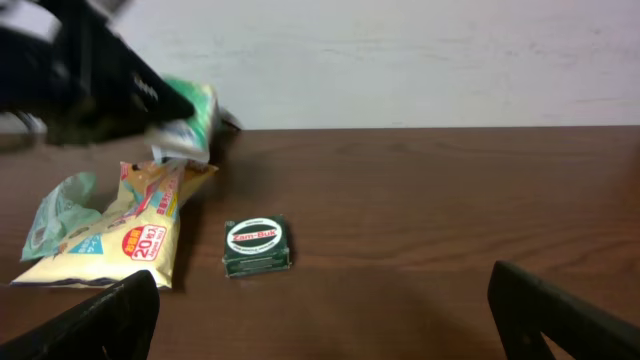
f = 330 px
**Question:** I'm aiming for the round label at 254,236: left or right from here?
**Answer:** Left.

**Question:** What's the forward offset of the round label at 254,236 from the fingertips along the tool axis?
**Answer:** 201 mm.

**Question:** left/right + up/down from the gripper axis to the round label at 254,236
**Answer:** Left by 64 mm / down by 117 mm.

